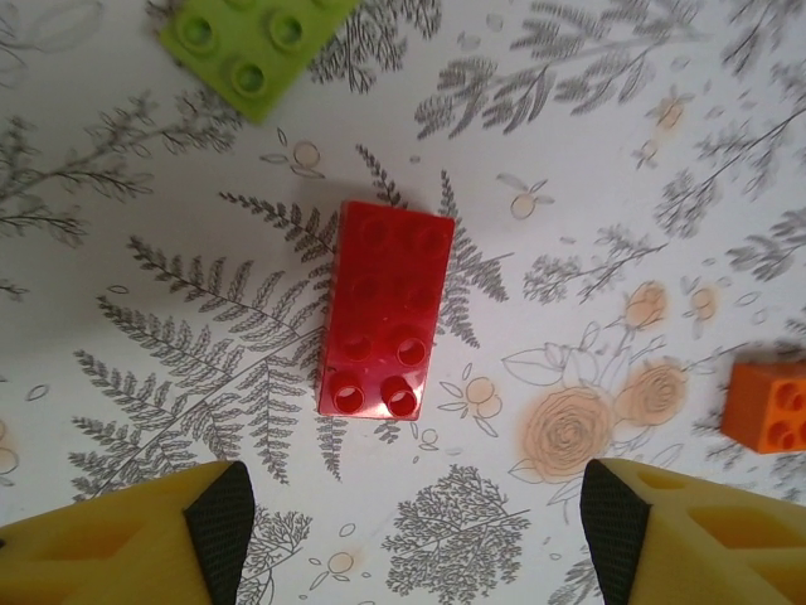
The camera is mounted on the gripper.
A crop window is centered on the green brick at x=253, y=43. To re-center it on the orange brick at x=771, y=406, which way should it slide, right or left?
Right.
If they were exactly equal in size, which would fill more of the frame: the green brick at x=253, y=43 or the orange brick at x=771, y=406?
The green brick.
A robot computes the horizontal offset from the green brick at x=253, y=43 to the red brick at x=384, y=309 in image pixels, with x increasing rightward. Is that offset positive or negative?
Positive.
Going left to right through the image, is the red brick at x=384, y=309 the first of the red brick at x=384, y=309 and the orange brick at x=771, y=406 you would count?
Yes.
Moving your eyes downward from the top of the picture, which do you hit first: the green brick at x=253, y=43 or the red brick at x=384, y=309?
The green brick.
